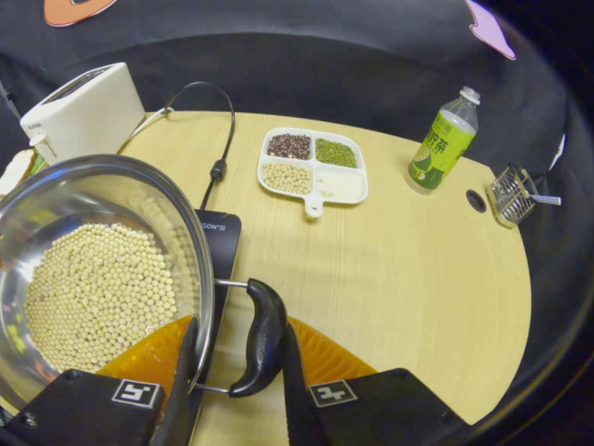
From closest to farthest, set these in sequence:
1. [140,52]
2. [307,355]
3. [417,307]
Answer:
1. [307,355]
2. [417,307]
3. [140,52]

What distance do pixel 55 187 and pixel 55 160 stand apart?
0.172m

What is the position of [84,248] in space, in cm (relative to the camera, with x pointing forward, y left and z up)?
(17.5, 20.5, -2.9)

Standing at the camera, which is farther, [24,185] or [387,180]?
[387,180]

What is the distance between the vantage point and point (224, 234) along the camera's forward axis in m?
0.229

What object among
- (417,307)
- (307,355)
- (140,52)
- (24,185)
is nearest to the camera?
(307,355)

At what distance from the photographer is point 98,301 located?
15.4 cm

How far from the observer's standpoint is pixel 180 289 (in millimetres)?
170

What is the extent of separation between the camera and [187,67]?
419mm

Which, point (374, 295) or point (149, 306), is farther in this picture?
point (374, 295)

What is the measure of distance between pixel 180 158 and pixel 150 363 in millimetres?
361

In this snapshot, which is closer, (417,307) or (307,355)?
(307,355)

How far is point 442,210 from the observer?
1.236 feet

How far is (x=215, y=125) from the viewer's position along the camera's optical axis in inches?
16.58

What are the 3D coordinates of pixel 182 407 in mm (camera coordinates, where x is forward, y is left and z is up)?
(54, 32, -71)

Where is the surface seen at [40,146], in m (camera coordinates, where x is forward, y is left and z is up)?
(0.191, 0.352, 0.133)

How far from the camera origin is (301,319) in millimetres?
247

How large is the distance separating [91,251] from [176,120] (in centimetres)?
36.9

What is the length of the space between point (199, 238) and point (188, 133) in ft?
1.160

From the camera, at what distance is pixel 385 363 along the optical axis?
0.224 metres

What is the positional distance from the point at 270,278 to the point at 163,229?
136mm

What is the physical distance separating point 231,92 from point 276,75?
0.118 metres

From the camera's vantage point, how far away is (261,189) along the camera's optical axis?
0.341 meters
